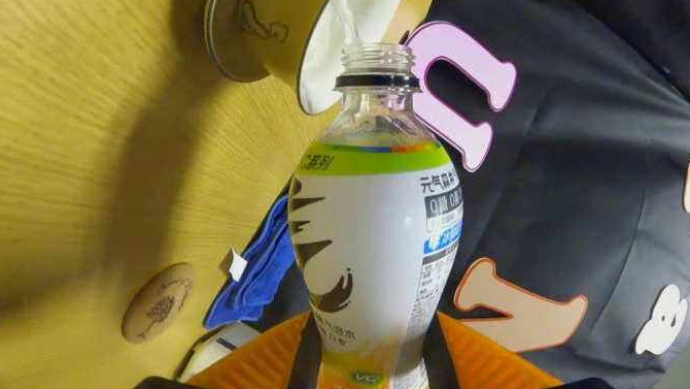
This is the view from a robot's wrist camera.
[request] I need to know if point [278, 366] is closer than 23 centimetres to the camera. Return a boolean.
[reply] True
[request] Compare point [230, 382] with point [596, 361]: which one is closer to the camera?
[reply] Point [230, 382]
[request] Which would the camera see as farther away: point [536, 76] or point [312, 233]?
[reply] Point [536, 76]
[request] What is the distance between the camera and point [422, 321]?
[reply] 11.1 centimetres
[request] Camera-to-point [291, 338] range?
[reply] 11.9 centimetres
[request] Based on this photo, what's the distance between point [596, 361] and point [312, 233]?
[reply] 88.7 centimetres
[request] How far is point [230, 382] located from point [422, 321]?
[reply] 7.3 centimetres
